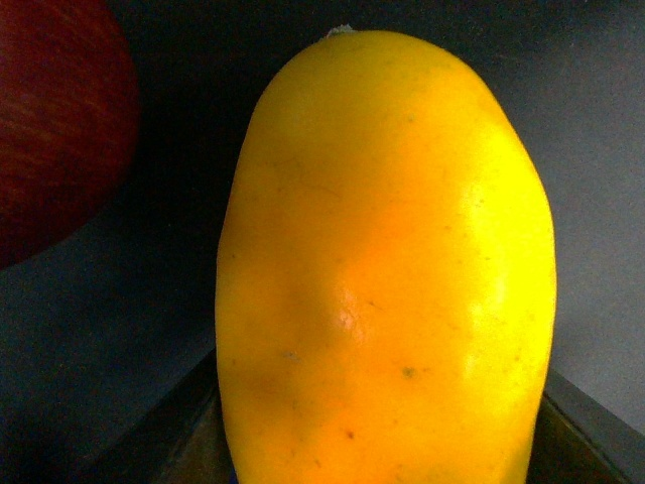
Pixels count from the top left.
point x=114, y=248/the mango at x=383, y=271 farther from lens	Point x=114, y=248.
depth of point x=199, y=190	109 mm.
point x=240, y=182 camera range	71 mm.
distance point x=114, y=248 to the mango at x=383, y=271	86 mm.
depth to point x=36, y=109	62 mm.
